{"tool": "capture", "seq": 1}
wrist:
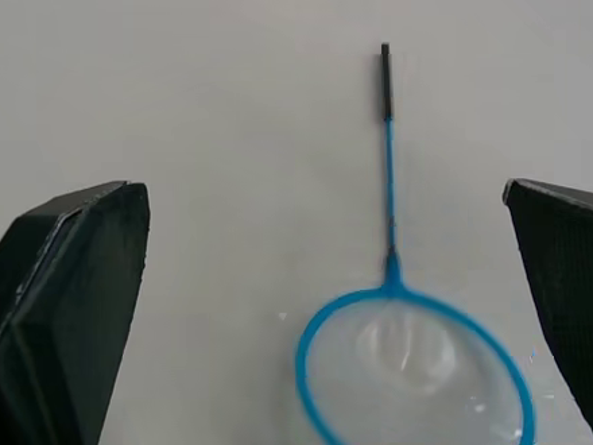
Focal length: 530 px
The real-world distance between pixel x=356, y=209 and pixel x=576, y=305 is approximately nine centimetres.
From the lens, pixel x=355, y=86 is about nineteen centimetres away.
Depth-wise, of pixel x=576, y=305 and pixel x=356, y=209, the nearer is pixel x=576, y=305.
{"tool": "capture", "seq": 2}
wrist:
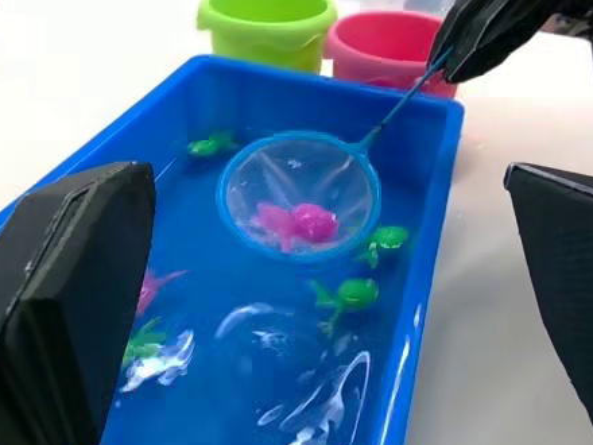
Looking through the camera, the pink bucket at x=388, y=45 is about forty-three centimetres away.
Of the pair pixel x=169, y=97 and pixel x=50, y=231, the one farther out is pixel x=169, y=97.
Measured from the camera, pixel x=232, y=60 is thirty-six centimetres away.
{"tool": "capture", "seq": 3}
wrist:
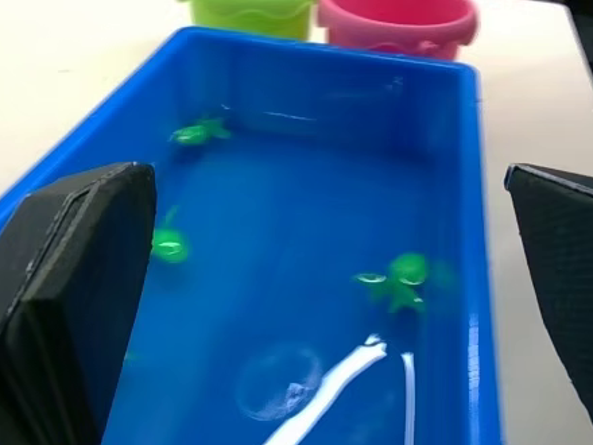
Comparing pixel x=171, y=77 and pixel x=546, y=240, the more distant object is pixel x=171, y=77.
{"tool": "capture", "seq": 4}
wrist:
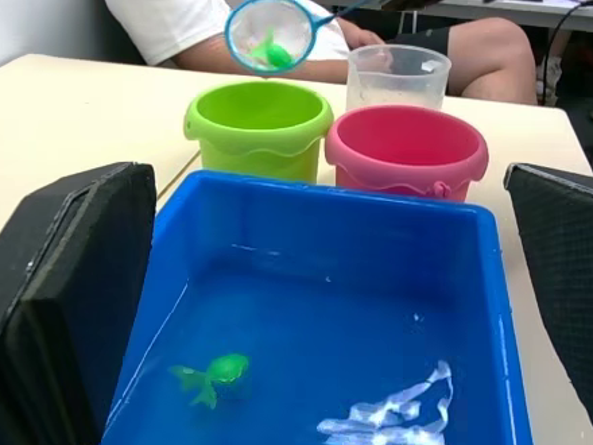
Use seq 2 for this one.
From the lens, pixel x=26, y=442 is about six centimetres away.
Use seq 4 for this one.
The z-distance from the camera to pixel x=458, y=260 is thirty-one centimetres.
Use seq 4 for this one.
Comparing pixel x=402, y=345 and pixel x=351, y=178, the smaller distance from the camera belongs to pixel x=402, y=345.
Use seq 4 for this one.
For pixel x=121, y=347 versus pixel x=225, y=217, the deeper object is pixel x=225, y=217.
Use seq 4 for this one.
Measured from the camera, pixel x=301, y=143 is thirty-eight centimetres away.
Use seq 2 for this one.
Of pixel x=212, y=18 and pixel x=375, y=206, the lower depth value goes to pixel x=375, y=206.
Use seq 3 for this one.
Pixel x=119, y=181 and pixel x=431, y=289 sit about eighteen centimetres from each other.
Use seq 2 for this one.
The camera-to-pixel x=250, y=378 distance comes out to twenty-four centimetres.
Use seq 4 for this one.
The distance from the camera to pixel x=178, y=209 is thirty centimetres.
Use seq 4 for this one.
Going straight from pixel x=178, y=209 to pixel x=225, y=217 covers four centimetres.
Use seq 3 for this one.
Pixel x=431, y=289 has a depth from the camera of twenty-three centimetres.
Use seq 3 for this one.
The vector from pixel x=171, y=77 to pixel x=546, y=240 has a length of twenty-seven centimetres.
